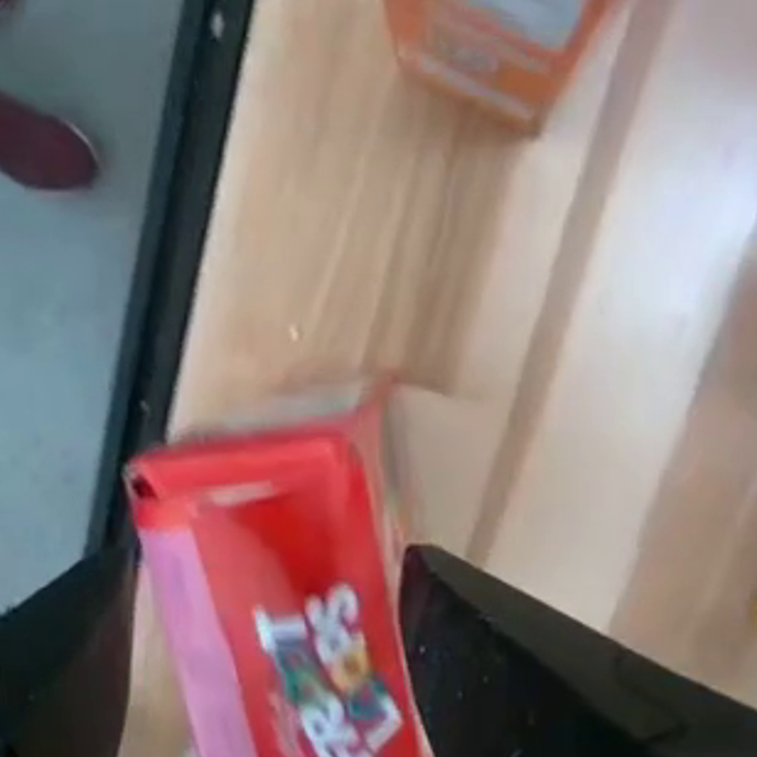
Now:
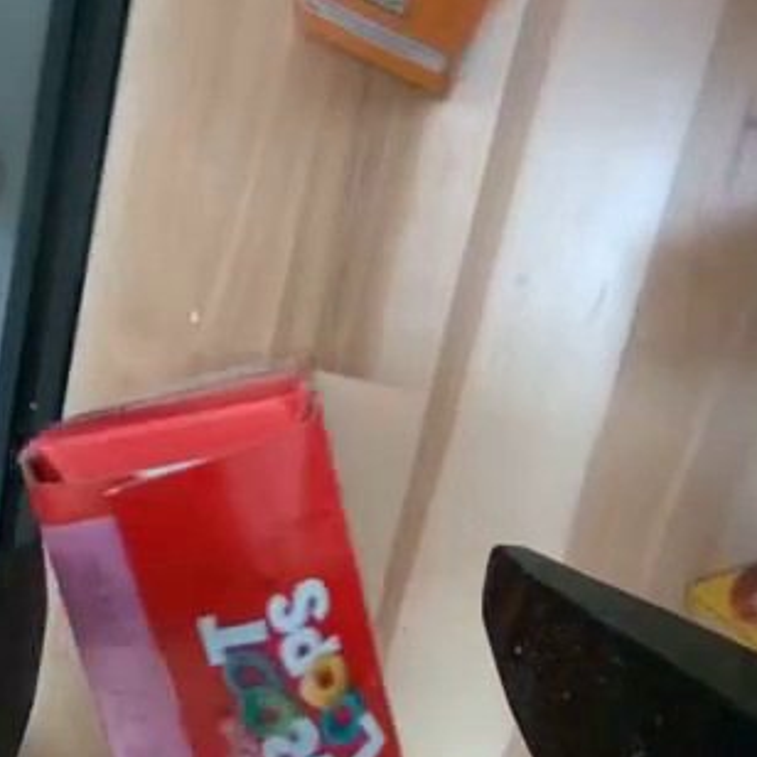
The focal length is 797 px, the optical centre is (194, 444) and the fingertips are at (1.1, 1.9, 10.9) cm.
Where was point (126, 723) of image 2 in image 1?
[198, 691]
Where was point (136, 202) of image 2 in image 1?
[244, 227]
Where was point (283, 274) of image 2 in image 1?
[377, 297]
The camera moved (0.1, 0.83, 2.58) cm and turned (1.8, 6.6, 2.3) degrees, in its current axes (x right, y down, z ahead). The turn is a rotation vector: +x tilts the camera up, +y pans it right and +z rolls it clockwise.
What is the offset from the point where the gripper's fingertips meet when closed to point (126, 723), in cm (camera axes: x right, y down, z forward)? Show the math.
Same point in image 1: (198, 691)
Lens distortion: too large to triangulate
Depth by eye ≈ 9.2 cm
Right of the camera = (x − centre x) × depth / focal length = (126 − 194) × 9.2 / 797 = -0.8 cm
Down from the camera = (y − centre y) × depth / focal length = (723 − 444) × 9.2 / 797 = 3.2 cm
From the fingertips = (right, down, depth) − fingertips = (-0.8, 3.2, 9.2) − (1.1, 1.9, 10.9) = (-1.9, 1.3, -1.7) cm
Between the fingers? yes
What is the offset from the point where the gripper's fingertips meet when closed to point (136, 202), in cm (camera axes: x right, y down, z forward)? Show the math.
Same point in image 1: (244, 227)
Lens distortion: small
With the camera's turn undone = (244, 227) rotated by (-1.8, -6.6, -2.3) degrees = (144, 254)
Shift in y = 254 − 202 = 52 px
Pixels from centre = 254 − 444 = -190 px
Depth = (focal length × move down − pixels from centre × move ahead) / shift = (797 × 0.83 − (-190) × 2.58) / 52 = (661.51 − (-490.2)) / 52 = 1151.71 / 52 = 22.1 cm
Right of the camera = (x − centre x) × depth / focal length = (136 − 194) × 22.1 / 797 = -1.6 cm
Down from the camera = (y − centre y) × depth / focal length = (202 − 444) × 22.1 / 797 = -6.7 cm
From the fingertips = (right, down, depth) − fingertips = (-1.6, -6.7, 22.1) − (1.1, 1.9, 10.9) = (-2.7, -8.6, 11.2) cm
Between the fingers? no
